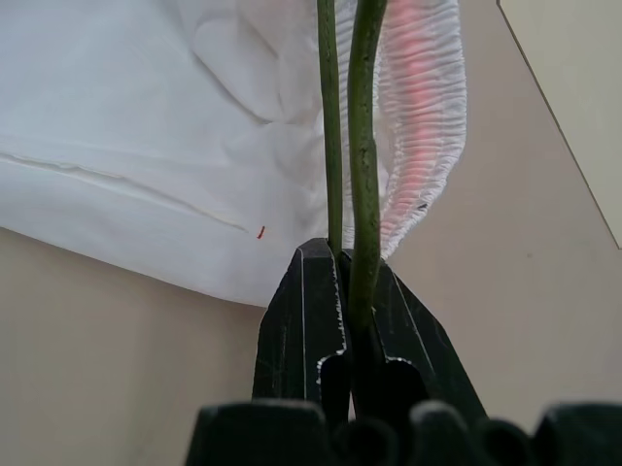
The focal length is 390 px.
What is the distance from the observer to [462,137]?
0.110m

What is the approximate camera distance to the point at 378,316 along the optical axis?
0.064 meters

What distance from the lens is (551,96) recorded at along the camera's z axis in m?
0.274

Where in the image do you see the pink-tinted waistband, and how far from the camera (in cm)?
(423, 125), 11.1 cm

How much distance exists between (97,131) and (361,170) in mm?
139

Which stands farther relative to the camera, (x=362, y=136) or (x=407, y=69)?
(x=407, y=69)

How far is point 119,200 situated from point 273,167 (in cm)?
6.4

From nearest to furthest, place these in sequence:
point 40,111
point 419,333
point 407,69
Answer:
point 419,333
point 407,69
point 40,111

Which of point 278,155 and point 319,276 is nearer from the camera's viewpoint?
point 319,276

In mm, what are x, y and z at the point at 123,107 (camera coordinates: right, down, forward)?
(-79, -54, 166)

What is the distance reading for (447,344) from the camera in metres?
0.062

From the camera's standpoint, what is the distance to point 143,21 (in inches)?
7.04

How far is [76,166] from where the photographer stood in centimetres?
15.3

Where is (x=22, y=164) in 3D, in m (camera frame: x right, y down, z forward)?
(-0.108, -0.026, 0.146)

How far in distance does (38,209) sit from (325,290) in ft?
0.426

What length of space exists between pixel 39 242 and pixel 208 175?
7.0 centimetres

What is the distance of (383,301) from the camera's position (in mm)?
66

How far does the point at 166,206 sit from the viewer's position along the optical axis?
161 millimetres
